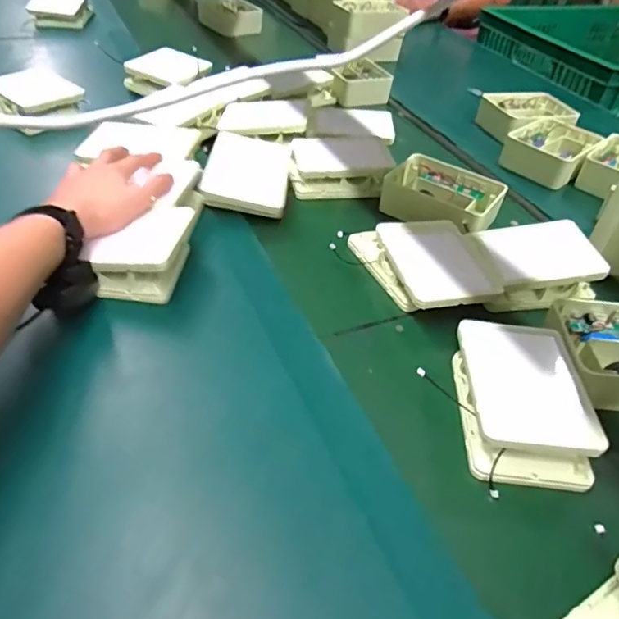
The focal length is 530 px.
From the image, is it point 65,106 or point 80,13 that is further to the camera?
point 80,13

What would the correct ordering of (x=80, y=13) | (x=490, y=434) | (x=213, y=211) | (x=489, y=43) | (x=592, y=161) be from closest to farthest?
(x=490, y=434), (x=213, y=211), (x=592, y=161), (x=80, y=13), (x=489, y=43)

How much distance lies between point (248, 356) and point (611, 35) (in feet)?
5.236

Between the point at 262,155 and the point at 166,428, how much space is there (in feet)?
1.354

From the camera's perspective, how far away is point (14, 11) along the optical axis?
4.012 ft

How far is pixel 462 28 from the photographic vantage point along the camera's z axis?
150.7 cm

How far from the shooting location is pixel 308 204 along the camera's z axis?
0.735 m

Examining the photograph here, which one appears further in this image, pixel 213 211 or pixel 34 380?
pixel 213 211

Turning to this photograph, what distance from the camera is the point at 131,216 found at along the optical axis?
55.1cm

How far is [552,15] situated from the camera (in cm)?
142.9

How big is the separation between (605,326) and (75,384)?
1.676 ft

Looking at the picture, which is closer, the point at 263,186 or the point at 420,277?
the point at 420,277

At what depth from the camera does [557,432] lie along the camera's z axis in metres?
0.421

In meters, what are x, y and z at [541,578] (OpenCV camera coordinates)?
(0.164, 0.190, 0.374)

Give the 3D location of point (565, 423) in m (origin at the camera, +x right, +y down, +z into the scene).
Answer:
(0.207, 0.092, 0.428)

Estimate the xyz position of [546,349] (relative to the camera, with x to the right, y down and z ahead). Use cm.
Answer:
(21.8, 3.7, 48.7)

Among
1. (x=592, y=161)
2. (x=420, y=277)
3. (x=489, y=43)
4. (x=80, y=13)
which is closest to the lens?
(x=420, y=277)

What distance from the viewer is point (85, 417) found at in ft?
1.417

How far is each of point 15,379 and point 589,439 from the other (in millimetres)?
466

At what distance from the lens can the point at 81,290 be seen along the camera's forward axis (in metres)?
0.509

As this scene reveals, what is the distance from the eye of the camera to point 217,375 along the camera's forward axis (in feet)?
1.602

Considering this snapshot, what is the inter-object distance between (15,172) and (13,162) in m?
0.018

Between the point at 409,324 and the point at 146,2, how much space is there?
1.328 meters
